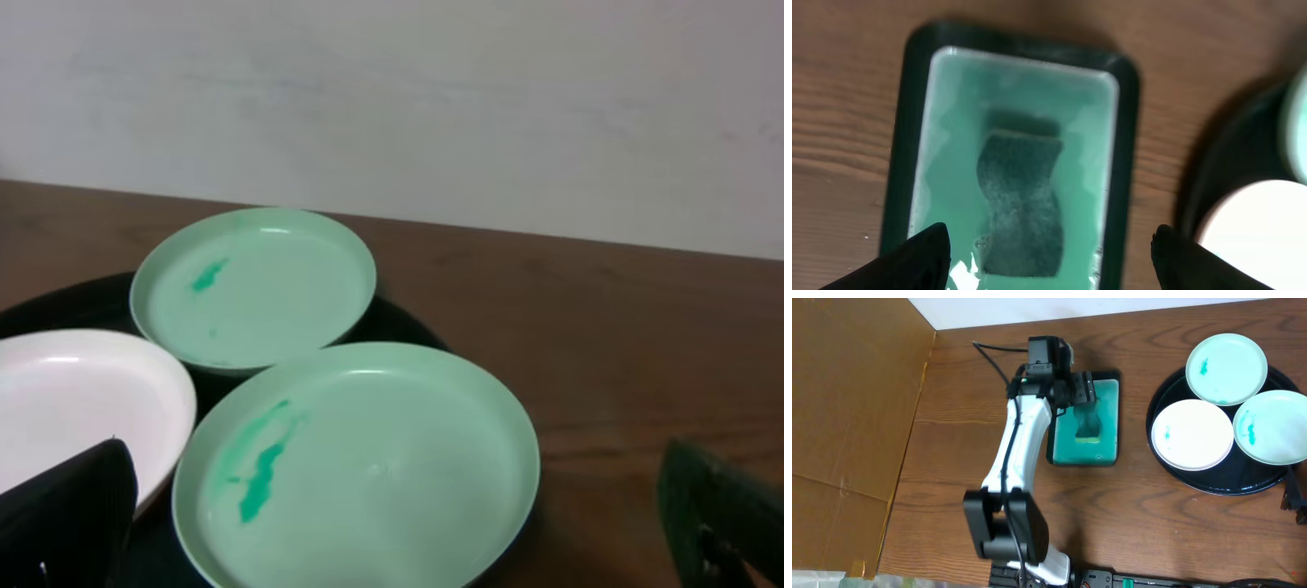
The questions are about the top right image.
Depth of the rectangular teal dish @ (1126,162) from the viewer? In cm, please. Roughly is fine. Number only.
25

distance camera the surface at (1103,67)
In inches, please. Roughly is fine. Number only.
10

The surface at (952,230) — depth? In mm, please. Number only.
226

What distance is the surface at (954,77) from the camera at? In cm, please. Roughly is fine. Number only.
23

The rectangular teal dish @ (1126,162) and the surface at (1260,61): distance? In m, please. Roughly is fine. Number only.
0.20

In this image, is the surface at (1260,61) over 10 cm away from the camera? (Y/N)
Y

